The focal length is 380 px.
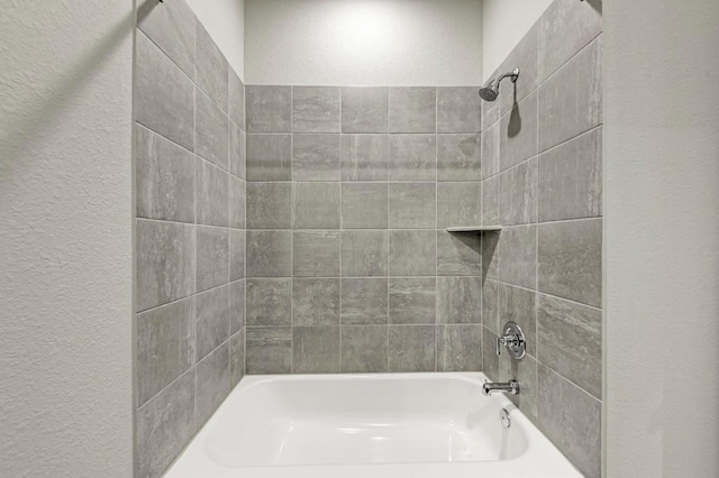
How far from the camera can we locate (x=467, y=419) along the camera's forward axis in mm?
1861

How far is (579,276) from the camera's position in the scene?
1.10 meters

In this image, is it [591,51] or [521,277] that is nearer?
[591,51]

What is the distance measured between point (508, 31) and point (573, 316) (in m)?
1.29

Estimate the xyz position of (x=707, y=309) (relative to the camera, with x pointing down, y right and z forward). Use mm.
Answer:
(175, 866, 938)

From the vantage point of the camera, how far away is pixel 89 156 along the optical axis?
769 mm

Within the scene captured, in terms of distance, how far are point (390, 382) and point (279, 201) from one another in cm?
111

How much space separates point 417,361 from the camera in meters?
2.01

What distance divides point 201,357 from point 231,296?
403 mm

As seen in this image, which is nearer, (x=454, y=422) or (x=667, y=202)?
(x=667, y=202)

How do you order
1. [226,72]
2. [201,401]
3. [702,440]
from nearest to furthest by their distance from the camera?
[702,440]
[201,401]
[226,72]

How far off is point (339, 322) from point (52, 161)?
4.97 feet

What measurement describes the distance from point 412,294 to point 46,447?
159 cm

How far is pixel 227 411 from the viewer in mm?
1571

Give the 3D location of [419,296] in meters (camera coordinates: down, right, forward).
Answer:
(0.31, 0.32, 2.01)

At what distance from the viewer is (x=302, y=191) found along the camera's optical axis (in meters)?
1.98

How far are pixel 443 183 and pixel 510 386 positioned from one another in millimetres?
1033

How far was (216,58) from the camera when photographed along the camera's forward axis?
5.08 feet

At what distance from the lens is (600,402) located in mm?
1006

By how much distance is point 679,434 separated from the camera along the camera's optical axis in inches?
37.3

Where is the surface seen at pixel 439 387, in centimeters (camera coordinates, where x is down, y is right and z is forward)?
(77, 41, 195)

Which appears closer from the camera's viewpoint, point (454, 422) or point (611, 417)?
point (611, 417)

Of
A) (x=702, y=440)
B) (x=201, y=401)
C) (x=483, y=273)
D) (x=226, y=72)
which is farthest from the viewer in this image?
(x=483, y=273)
